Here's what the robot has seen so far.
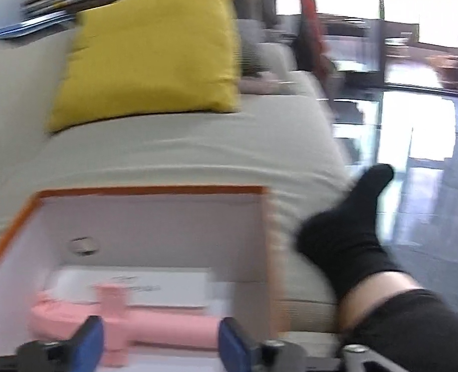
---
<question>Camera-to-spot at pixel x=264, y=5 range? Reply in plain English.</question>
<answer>About 151.0cm from the camera.</answer>
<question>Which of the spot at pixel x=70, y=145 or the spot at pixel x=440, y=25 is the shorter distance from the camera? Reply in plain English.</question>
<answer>The spot at pixel x=70, y=145 is the nearer one.</answer>
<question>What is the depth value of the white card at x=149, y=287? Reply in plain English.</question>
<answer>31.7cm.</answer>
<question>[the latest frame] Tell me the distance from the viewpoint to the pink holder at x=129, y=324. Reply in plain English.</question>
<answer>Roughly 27.5cm from the viewpoint.</answer>
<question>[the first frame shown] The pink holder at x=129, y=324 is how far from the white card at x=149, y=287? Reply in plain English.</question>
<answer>It comes to 4.8cm.</answer>
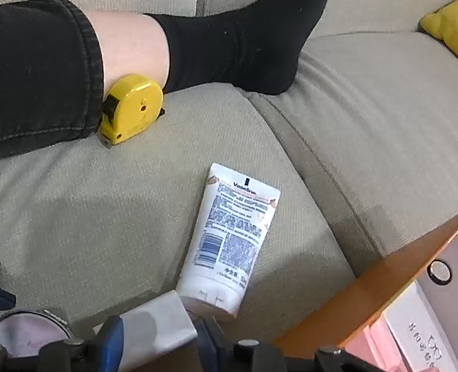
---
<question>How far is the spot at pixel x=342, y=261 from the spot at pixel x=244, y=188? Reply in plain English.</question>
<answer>roughly 9.7cm</answer>
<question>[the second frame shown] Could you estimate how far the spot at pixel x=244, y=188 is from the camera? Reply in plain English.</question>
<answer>It's 27.0cm away.</answer>
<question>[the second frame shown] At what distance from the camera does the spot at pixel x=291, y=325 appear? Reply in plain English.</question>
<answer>Estimated at 24.2cm.</answer>
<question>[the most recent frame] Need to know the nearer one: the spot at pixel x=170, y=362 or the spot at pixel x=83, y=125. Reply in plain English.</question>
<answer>The spot at pixel x=170, y=362, I think.</answer>
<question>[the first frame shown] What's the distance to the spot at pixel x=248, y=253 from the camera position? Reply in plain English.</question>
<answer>About 32.9cm from the camera.</answer>
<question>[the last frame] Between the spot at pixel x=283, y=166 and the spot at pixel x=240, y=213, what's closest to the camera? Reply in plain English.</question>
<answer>The nearer one is the spot at pixel x=240, y=213.</answer>
